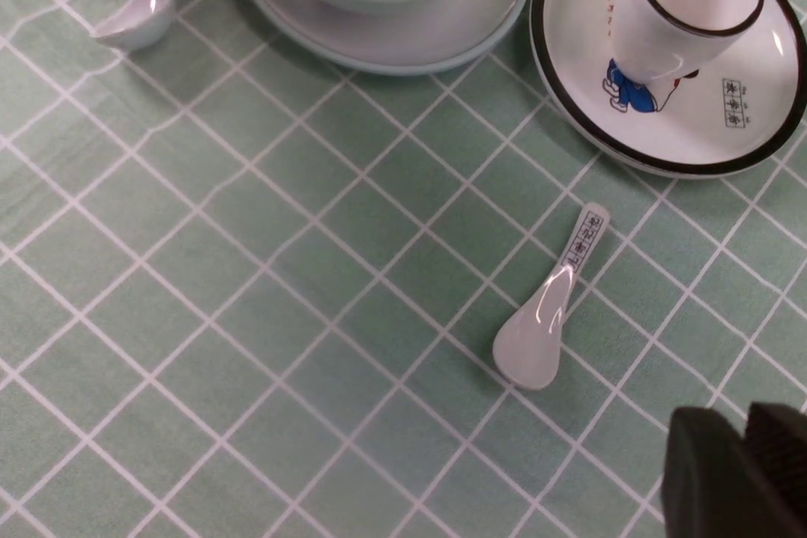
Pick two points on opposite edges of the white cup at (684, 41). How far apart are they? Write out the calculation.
Physical size ~ 7.5 cm
Edge pixels: (611, 41), (734, 41)
Apparent size = 734 - 611 = 123 px
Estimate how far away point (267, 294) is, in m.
0.365
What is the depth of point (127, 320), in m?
0.348
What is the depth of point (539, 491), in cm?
36.3
